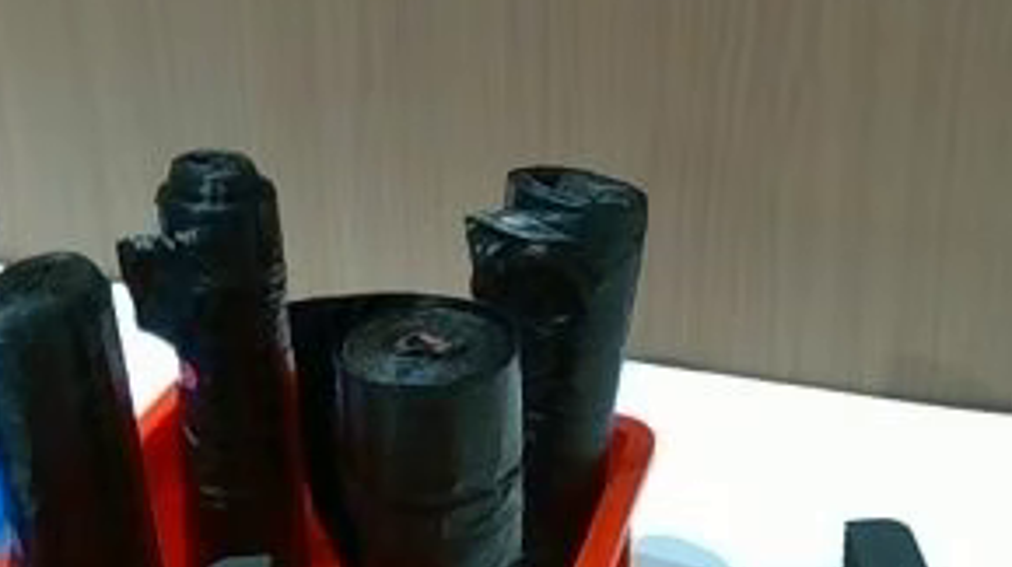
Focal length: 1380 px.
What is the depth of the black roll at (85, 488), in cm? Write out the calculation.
Actual span ~ 3.6 cm
Edges: (6, 500), (142, 480)
Span in the image = sqrt((142 - 6)**2 + (500 - 480)**2) = 137 px
Depth = focal length * actual span / span in the image = 1380 * 3.6 / 137 = 36.3 cm
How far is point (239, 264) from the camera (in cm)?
45.0
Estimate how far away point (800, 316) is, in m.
0.626
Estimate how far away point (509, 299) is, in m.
0.425
